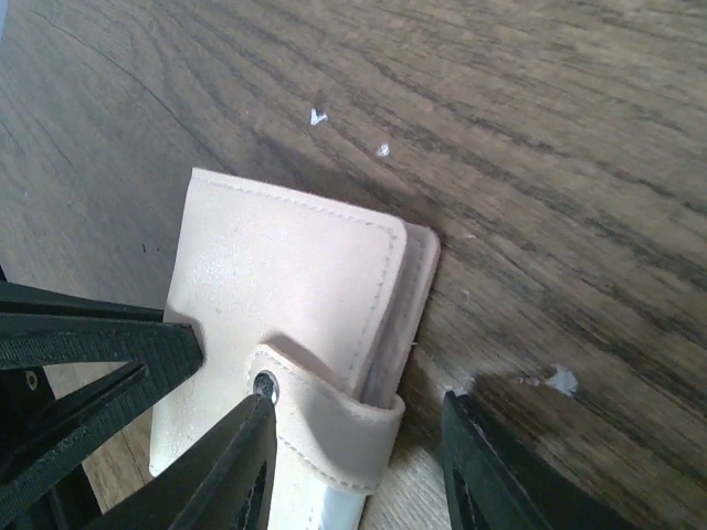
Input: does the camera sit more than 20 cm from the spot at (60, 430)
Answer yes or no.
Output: No.
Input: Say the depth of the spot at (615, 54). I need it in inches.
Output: Roughly 3.2 in from the viewpoint.
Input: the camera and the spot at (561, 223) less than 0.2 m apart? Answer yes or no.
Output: Yes.
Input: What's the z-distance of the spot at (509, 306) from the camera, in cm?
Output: 9.2 cm or so.
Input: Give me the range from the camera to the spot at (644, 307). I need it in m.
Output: 0.077 m from the camera.
